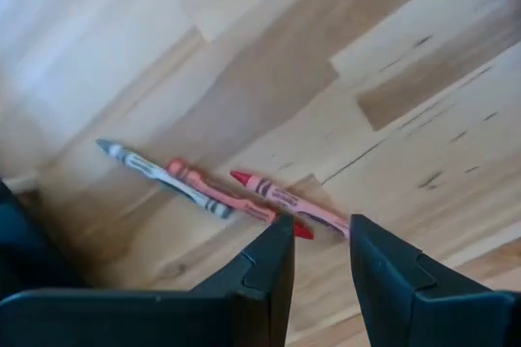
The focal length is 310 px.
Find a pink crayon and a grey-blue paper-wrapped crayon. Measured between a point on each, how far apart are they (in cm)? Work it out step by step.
Pink crayon: pixel (259, 184), depth ≈ 17.9 cm
Grey-blue paper-wrapped crayon: pixel (134, 162), depth ≈ 18.6 cm
Difference in the image plane ≈ 7.6 cm
Depth difference = 18.6 - 17.9 = 0.7 cm
Total distance = √(difference in the image plane² + depth difference²) = √(7.6² + 0.7²) = 7.6 cm
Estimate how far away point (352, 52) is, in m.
0.154
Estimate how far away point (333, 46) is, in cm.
15.5
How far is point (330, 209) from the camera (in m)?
0.177
